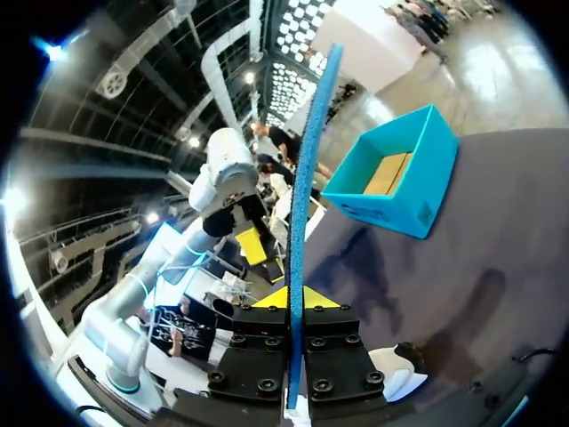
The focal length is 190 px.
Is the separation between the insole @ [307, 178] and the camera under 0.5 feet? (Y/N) Y
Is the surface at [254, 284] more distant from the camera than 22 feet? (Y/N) N
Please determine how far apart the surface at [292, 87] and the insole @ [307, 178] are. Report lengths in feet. 25.7 feet
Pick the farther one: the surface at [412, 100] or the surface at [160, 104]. the surface at [160, 104]
